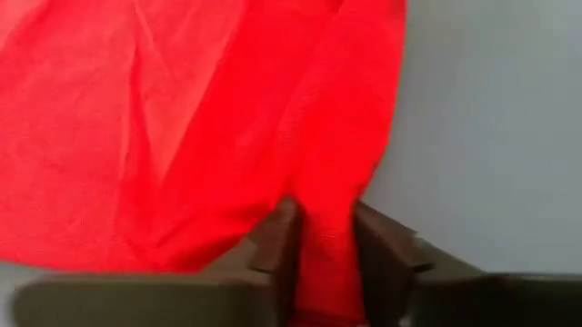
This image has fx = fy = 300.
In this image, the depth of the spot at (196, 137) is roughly 0.129 meters.
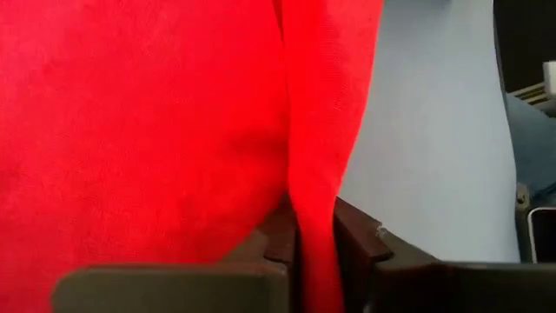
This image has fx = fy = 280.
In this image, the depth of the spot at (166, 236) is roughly 0.101 meters.
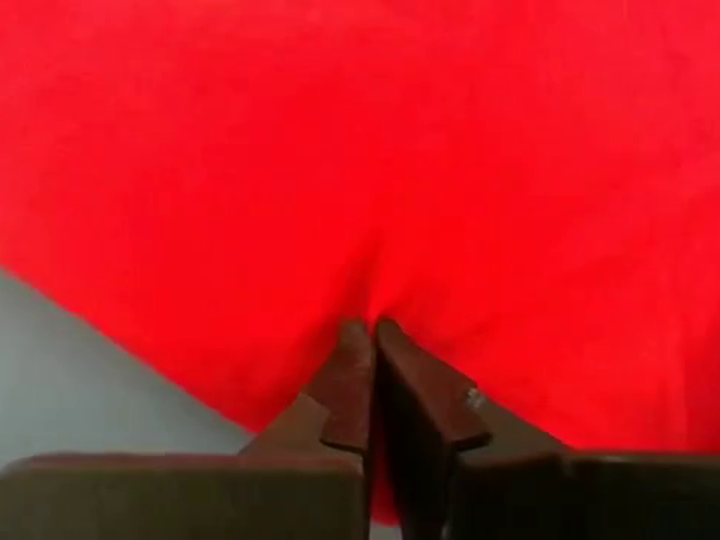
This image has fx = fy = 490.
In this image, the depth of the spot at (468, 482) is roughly 0.054 meters.
